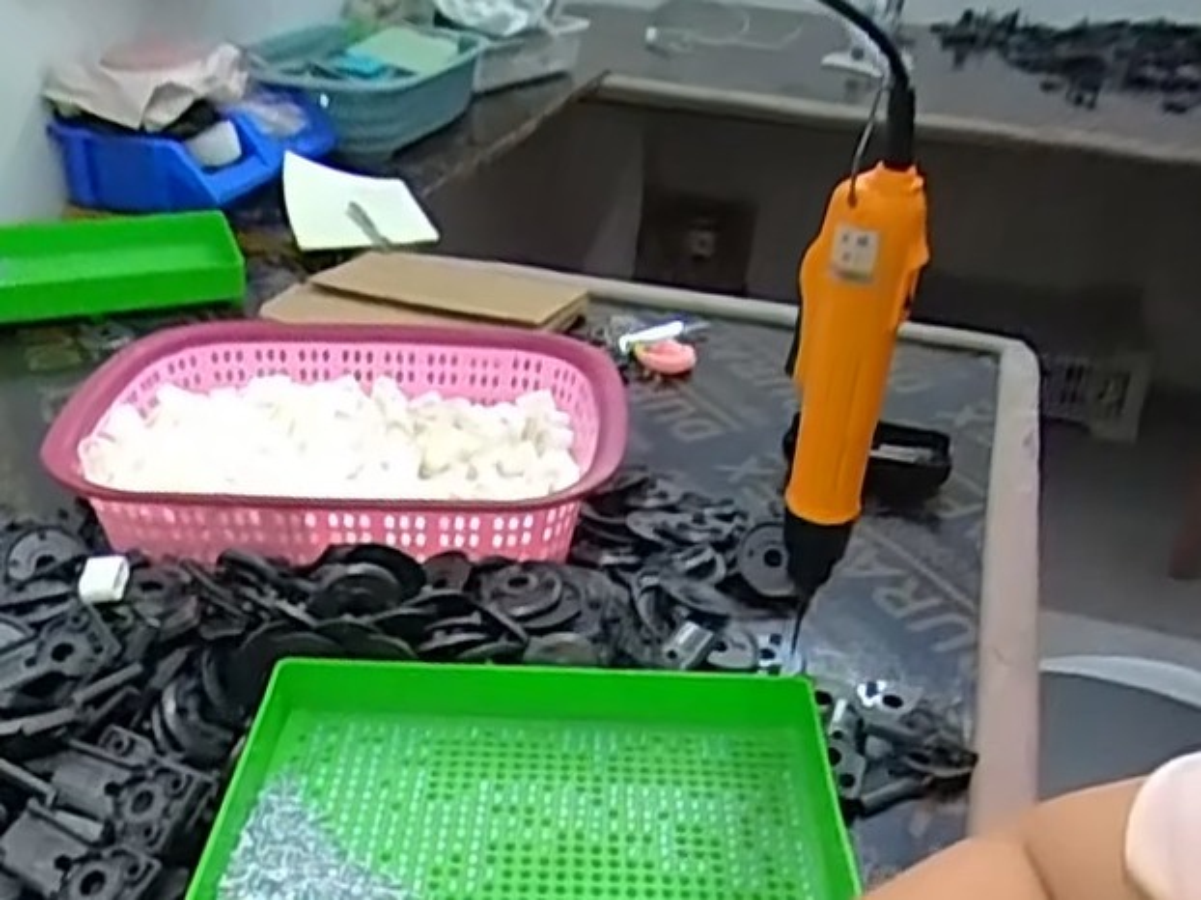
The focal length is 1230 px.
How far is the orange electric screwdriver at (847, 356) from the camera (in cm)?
52.4
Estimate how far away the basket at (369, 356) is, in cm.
73.0
